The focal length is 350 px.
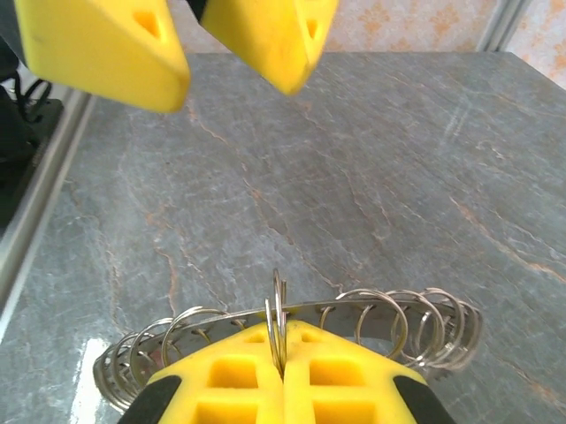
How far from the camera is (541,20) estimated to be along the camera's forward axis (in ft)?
1.974

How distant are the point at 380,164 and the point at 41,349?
1.132 ft

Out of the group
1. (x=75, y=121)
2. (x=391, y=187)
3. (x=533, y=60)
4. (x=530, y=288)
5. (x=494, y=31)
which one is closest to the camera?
(x=530, y=288)

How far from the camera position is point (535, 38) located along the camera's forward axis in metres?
0.613

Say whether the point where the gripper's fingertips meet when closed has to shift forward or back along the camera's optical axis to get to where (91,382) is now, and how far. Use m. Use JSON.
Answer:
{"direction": "forward", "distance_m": 0.124}

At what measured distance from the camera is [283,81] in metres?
0.114

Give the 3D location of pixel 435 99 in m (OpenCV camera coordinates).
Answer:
(0.217, -0.160, 0.501)

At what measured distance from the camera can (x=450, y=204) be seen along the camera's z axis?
1.150 feet

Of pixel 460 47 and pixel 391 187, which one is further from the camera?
pixel 460 47

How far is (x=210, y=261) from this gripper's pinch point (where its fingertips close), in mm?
203

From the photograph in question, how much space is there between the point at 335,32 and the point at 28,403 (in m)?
0.661

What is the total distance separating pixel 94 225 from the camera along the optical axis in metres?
0.303

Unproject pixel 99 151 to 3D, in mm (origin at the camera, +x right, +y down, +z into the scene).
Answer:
(-203, -63, 373)

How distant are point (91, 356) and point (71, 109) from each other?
0.314 meters

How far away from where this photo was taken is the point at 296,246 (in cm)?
30.2

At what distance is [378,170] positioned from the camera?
0.381 meters

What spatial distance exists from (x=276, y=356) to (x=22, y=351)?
243 mm

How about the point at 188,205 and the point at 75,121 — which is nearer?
the point at 188,205

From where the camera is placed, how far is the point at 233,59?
1.795 feet

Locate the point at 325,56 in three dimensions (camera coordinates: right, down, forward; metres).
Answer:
(0.066, -0.258, 0.580)

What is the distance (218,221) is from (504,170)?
1.078ft

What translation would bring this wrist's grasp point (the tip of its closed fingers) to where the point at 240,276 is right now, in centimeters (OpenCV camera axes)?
(-3.8, 1.9, 18.5)

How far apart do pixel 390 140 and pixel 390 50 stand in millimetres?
348

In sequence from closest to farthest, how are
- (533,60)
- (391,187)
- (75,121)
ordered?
1. (391,187)
2. (75,121)
3. (533,60)

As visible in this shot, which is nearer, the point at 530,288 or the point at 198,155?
the point at 530,288

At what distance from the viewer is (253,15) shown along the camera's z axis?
0.115 meters

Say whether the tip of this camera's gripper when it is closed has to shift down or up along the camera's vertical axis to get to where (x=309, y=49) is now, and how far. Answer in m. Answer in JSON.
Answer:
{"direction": "up", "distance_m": 0.083}
